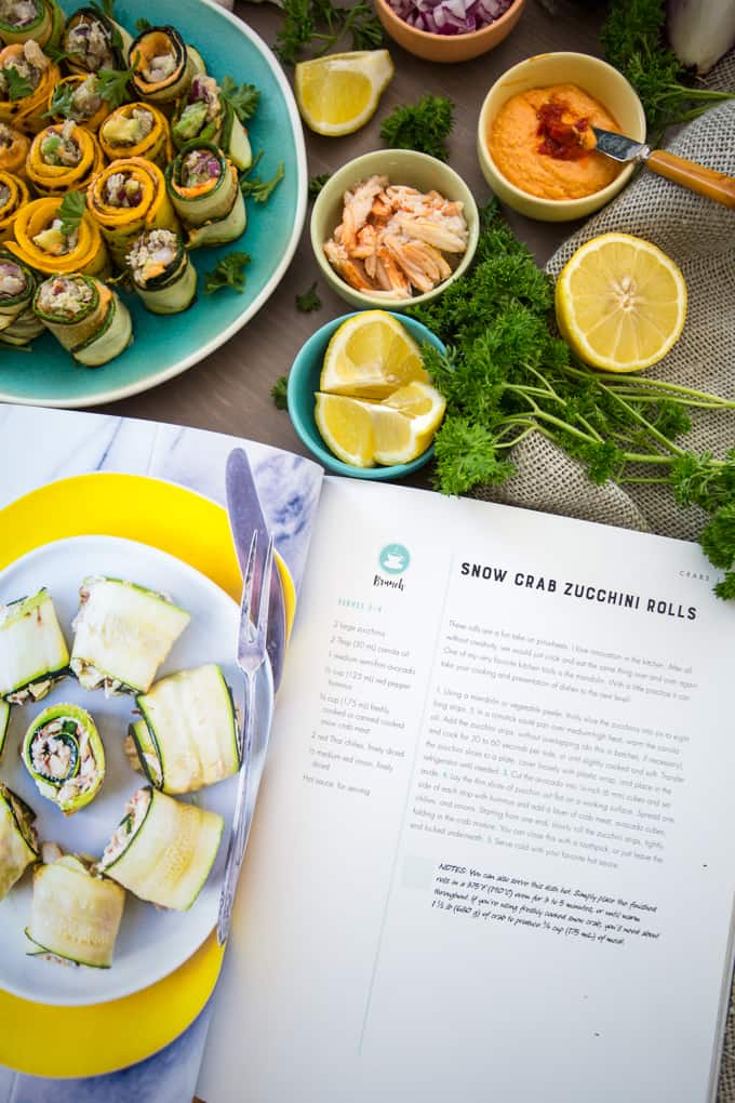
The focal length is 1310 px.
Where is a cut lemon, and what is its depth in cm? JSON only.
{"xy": [620, 302], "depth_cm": 60.5}
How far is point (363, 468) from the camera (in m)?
0.600
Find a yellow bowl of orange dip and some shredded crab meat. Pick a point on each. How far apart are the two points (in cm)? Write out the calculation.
Yellow bowl of orange dip: pixel (557, 135), depth ≈ 63.0 cm
Shredded crab meat: pixel (396, 238), depth ≈ 62.4 cm
Difference in the image plane ≈ 9.3 cm
Depth difference = 63.0 − 62.4 = 0.6 cm
Straight-line distance = √(difference in the image plane² + depth difference²) = √(9.3² + 0.6²) = 9.3 cm
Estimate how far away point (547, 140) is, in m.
0.633
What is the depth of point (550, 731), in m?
0.595
